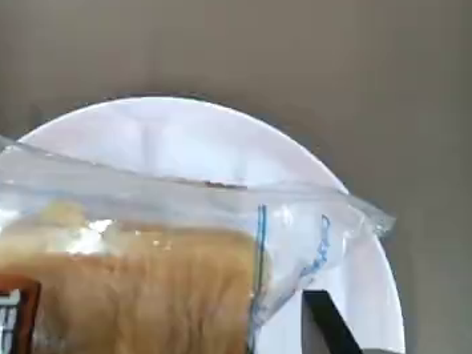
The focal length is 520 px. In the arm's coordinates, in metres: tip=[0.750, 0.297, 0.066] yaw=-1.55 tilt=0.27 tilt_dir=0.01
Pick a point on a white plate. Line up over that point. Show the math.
White plate: pixel (170, 140)
Spot straight below the gripper: (156, 295)
Gap right in the image ≈ 0.002 m
Gap up in the image ≈ 0.052 m
Image right, in the arm's axes = (cos(yaw), sin(yaw)) = (cos(-1.55), sin(-1.55)) = (0.021, -1.000)
Image up, in the arm's axes = (-sin(yaw), cos(yaw)) = (1.000, 0.021)
Move = gap right · image right + gap up · image up = 0.002 · (0.021, -1.000) + 0.052 · (1.000, 0.021) = (0.052, -0.001) m
Goal = tip + move = (0.750, 0.297) + (0.052, -0.001) = (0.802, 0.296) m
Distance to move = √(0.052² + (-0.001)²) = 0.052 m
Lined up already (within 0.02 m)? 0.052 ≥ 0.02, so no
